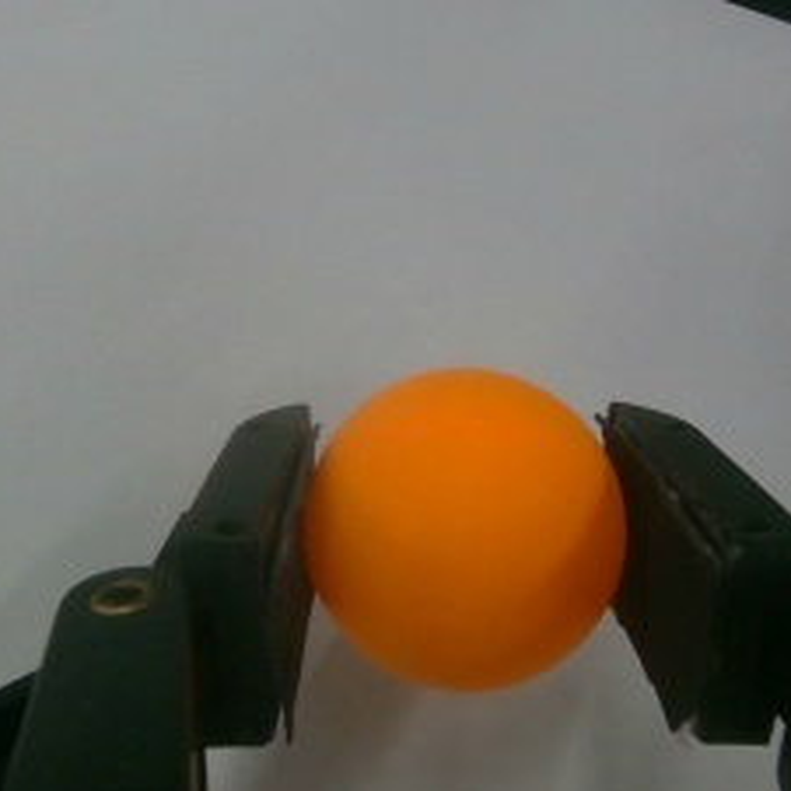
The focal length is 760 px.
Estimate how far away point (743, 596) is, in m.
0.066
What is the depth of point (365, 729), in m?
0.117
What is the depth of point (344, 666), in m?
0.122
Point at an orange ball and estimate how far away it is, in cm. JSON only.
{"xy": [463, 526], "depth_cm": 6.8}
